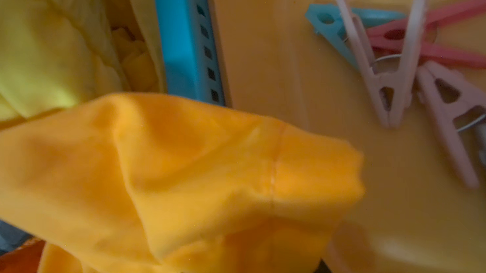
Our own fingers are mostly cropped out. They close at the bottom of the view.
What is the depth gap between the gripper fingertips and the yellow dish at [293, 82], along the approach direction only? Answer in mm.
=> About 97 mm.
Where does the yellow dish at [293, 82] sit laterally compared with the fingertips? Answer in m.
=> 0.024 m right, more or less.
